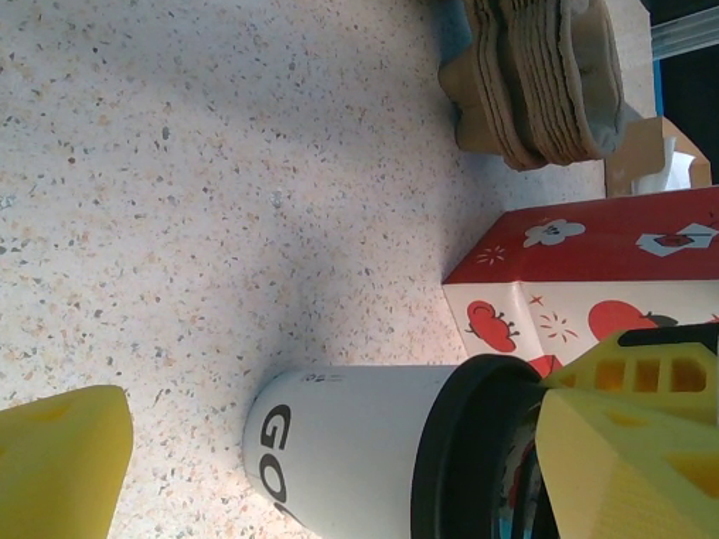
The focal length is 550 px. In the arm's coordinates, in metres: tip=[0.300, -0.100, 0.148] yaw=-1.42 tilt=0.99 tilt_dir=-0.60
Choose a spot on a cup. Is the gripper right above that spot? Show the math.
Cup: at (354, 447)
Spot straight below the gripper: (48, 363)
Gap right in the image ≈ 0.079 m
Gap up in the image ≈ -0.028 m
Image right, in the arm's axes = (cos(yaw), sin(yaw)) = (cos(-1.42), sin(-1.42)) = (0.150, -0.989)
Image up, in the arm's axes = (-sin(yaw), cos(yaw)) = (0.989, 0.150)
Move = gap right × image right + gap up × image up = 0.079 × (0.150, -0.989) + (-0.028) × (0.989, 0.150) = (-0.016, -0.082) m
New position = tip + move = (0.300, -0.100) + (-0.016, -0.082) = (0.284, -0.182) m
Length of the move = √((-0.016)² + (-0.082)²) = 0.084 m
Lined up (within 0.02 m)? 0.084 ≥ 0.02, so no
